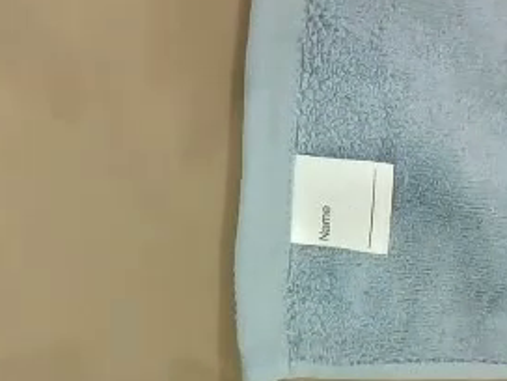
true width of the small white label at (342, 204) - 36 mm
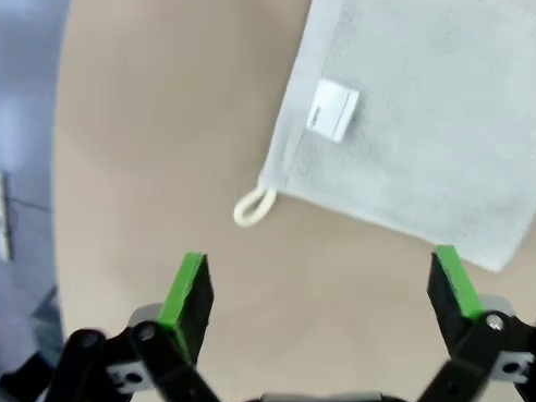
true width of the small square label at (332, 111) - 24 mm
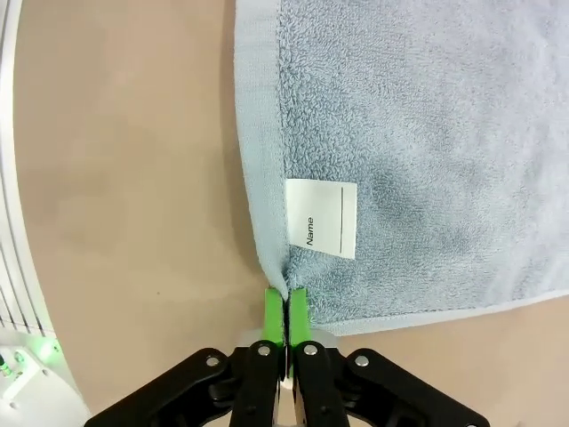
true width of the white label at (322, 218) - 31 mm
